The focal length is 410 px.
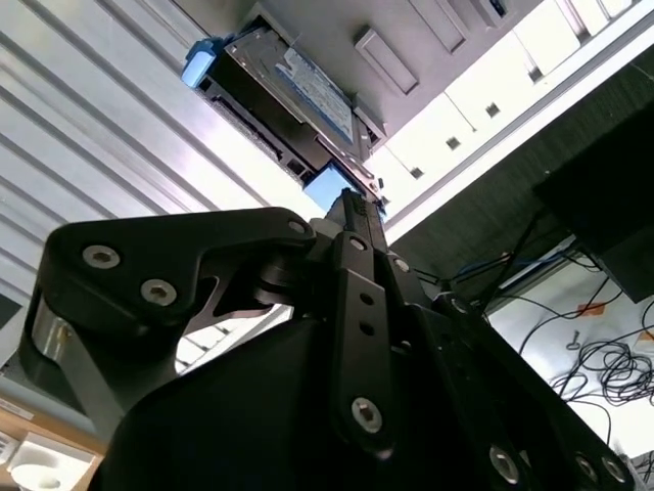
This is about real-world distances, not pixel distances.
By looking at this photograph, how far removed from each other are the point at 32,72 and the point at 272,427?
0.377 meters

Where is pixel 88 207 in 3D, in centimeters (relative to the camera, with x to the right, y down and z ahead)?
(-22.4, -3.4, 38.0)

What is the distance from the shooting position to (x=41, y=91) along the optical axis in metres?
0.325

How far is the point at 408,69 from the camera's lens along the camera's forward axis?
0.301 m

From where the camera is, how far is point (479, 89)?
319 millimetres

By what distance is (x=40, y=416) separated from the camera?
588 mm

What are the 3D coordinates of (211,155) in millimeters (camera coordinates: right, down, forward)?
(-100, -76, 352)

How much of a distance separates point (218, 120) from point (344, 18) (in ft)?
0.420

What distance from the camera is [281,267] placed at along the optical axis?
109 millimetres

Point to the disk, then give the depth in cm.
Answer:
[295,91], 20.3 cm

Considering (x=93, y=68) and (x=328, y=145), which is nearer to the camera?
(x=328, y=145)

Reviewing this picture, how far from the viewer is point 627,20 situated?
291mm

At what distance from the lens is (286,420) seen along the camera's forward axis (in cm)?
6.5

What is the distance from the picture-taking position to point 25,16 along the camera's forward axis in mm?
297

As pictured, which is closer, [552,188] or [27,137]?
[27,137]

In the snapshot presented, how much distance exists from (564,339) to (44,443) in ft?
4.713

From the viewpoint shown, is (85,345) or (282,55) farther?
(282,55)

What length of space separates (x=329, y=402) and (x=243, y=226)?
51mm
